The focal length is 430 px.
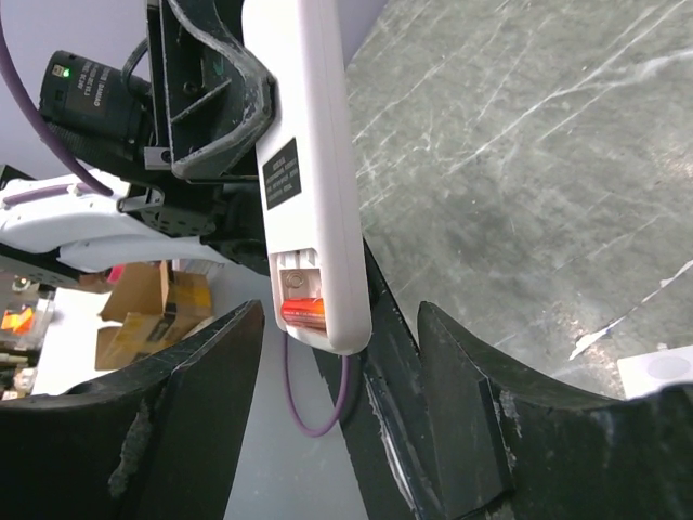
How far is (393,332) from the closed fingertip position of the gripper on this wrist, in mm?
258

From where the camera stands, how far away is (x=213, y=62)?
18.2 centimetres

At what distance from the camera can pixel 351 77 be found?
594 mm

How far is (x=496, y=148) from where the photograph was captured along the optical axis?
0.359 metres

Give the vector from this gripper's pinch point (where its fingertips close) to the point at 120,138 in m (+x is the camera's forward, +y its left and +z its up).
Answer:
(0.104, 0.135, 0.090)

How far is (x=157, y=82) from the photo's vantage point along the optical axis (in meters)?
0.205

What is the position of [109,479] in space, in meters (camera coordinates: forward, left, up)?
(0.060, 0.035, -0.032)

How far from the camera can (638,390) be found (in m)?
0.233

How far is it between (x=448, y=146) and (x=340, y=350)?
12.70 inches

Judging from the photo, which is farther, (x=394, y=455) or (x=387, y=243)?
(x=387, y=243)

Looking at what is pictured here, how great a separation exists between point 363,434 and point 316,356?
11.4cm

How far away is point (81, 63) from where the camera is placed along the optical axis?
0.244 m

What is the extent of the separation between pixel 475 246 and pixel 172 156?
0.803 ft

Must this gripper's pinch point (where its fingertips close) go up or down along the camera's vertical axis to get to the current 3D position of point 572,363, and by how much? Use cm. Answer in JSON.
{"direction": "down", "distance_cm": 4.8}

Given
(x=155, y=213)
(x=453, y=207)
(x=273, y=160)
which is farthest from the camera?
(x=453, y=207)

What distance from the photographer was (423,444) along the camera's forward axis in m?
0.338

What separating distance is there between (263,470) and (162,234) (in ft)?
1.014

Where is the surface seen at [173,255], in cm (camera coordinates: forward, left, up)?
(43.5, 18.5, 0.2)

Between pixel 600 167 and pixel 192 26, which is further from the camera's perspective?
pixel 600 167

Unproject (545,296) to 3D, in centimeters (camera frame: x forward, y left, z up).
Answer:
(29.2, -13.2, -2.7)

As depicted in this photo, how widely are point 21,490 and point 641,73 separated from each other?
0.357 meters

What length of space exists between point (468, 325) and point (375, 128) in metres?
0.281

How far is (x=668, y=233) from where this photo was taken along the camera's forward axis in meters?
0.244

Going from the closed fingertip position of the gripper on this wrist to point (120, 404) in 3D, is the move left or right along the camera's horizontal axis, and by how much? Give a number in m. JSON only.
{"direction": "left", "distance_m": 0.029}

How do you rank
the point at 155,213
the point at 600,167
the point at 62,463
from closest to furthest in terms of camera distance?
the point at 62,463, the point at 600,167, the point at 155,213

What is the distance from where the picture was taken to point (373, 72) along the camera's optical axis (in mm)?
552

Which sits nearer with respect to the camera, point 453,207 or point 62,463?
point 62,463
